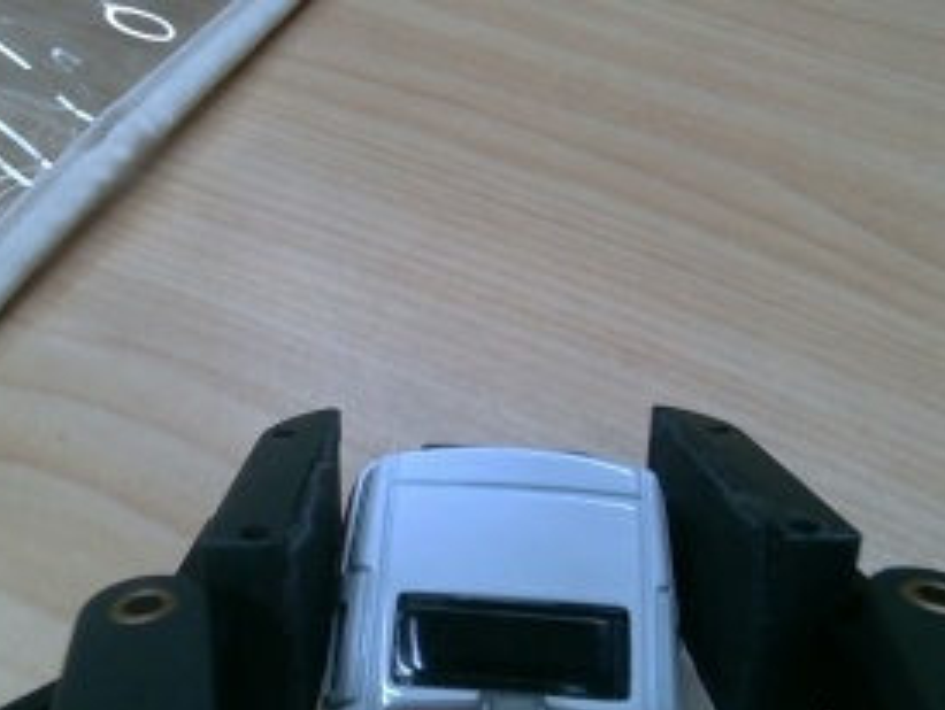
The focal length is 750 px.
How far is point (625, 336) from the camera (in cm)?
13.6
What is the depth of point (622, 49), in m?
0.18
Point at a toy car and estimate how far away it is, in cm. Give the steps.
Location: (505, 649)
Endpoints: (336, 637), (674, 637)
Size in pixels = 674 - 336 = 338 px
True size ~ 3.1 cm
Depth = focal length * true size / size in pixels = 750 * 3.1 / 338 = 6.9 cm
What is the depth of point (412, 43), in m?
0.18
